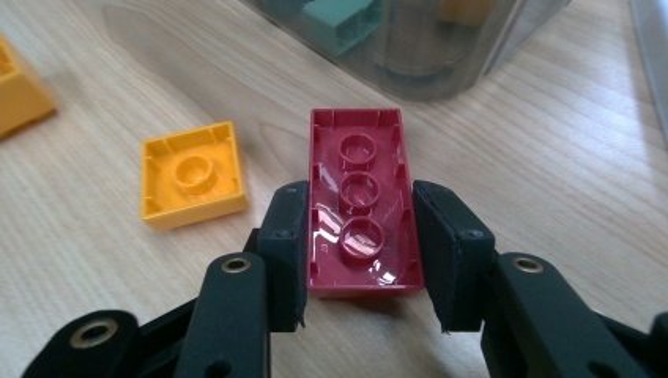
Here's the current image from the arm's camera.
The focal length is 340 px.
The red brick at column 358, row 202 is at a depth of 9.6cm.
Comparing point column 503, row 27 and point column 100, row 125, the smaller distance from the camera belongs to point column 503, row 27.
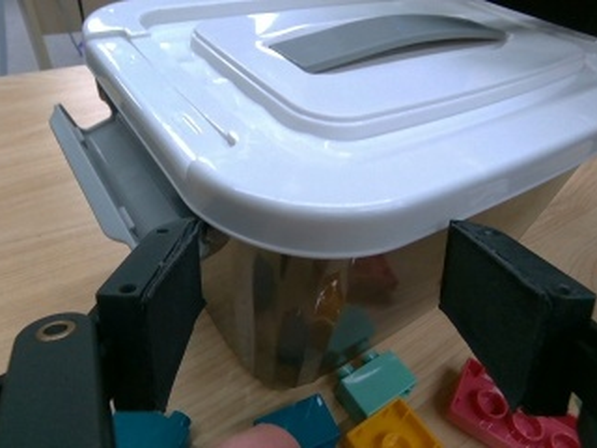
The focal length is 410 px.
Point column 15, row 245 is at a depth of 23.8cm.
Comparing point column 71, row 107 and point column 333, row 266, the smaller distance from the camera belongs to point column 333, row 266.
